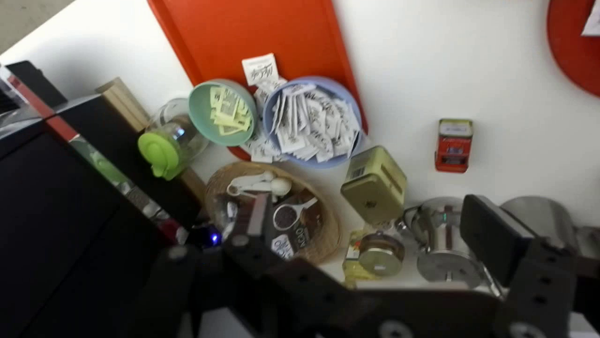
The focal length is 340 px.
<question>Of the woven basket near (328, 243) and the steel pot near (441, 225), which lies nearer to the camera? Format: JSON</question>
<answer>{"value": "steel pot"}</answer>
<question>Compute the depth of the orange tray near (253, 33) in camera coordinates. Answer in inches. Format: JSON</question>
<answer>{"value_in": 19.7}</answer>
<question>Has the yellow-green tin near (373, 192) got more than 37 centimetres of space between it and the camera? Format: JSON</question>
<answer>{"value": true}</answer>
